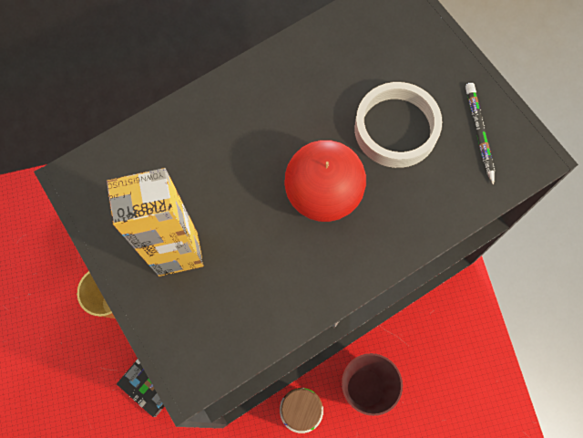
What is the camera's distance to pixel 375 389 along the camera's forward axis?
3.523ft

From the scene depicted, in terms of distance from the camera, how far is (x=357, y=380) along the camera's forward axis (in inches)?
42.44

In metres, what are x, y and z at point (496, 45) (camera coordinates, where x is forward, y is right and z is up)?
(2.001, 0.615, 0.522)

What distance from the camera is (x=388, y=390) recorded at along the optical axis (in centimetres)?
104.2

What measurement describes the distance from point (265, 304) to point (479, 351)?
1.810 ft

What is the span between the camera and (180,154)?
730 mm

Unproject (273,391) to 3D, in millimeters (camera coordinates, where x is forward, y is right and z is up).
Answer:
(1067, -29, -280)

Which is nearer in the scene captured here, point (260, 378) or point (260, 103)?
point (260, 103)

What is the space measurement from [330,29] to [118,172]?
29.7 centimetres

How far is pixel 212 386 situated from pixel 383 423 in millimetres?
494

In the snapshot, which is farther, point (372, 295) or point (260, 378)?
point (260, 378)

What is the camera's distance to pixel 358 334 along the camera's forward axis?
1.094 meters

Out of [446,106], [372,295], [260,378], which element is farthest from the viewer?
[260,378]

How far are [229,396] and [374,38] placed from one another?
48.4 centimetres

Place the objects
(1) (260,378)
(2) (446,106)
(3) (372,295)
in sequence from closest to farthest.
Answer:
(3) (372,295), (2) (446,106), (1) (260,378)

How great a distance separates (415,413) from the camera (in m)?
1.066

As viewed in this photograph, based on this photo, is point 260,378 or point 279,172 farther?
point 260,378

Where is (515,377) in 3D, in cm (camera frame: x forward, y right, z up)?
(108.3, 36.4, -25.7)

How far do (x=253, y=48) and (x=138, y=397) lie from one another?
593mm

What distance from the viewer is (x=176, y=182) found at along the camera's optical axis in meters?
0.720

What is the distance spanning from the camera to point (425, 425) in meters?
1.060

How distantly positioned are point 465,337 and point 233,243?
1.843ft

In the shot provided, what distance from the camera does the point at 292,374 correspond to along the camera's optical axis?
107.5 cm
